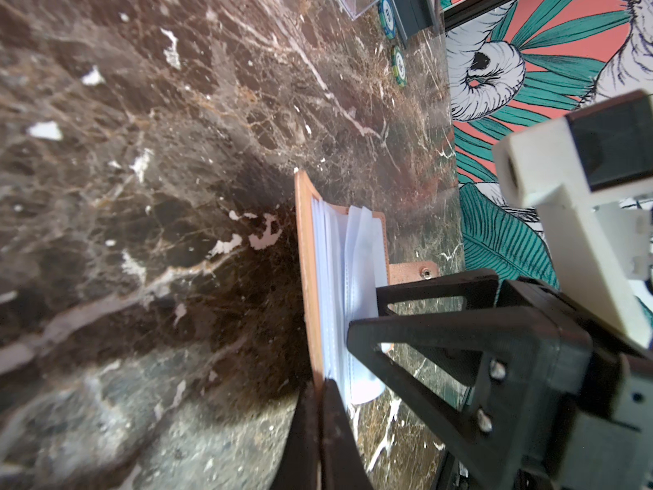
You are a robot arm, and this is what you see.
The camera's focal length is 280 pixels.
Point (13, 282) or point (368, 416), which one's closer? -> Point (13, 282)
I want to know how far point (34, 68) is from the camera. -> 2.7 inches
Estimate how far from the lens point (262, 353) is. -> 4.8 inches
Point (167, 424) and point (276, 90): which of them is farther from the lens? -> Point (276, 90)
